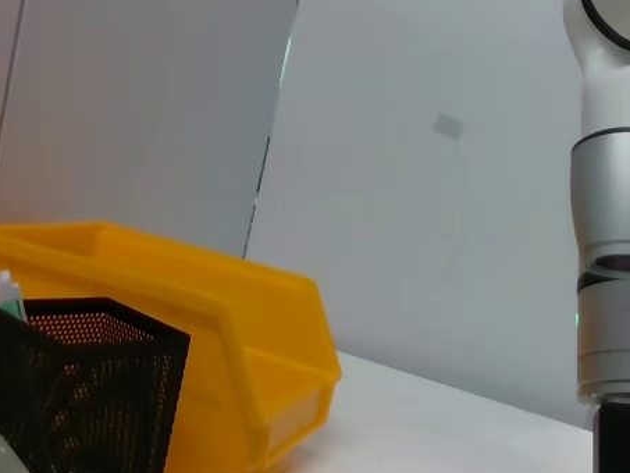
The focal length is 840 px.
The pen holder at (79, 419) and the spot at pixel (111, 242): which is further from the camera? The spot at pixel (111, 242).
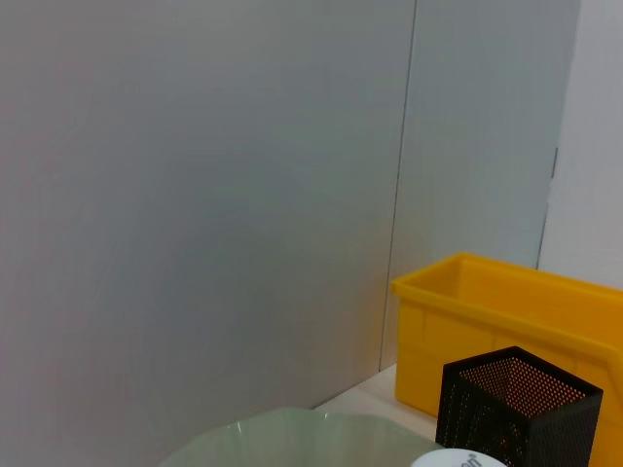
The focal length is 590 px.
The spot at pixel (550, 185) and the trash can at (506, 321): which is further from the camera? The spot at pixel (550, 185).
